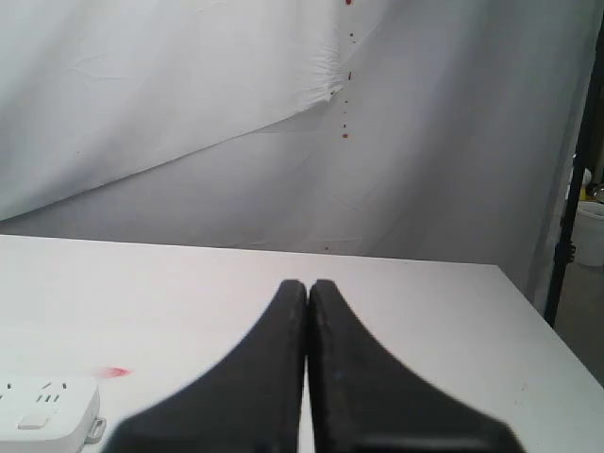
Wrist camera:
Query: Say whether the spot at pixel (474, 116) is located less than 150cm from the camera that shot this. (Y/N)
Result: Y
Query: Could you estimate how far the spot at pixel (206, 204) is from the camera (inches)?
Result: 34.6
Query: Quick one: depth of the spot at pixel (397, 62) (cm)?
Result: 79.9
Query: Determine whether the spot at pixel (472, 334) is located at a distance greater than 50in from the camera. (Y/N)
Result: N
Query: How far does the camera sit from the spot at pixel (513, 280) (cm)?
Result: 93.9
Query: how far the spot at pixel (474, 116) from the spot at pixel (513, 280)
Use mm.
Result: 348
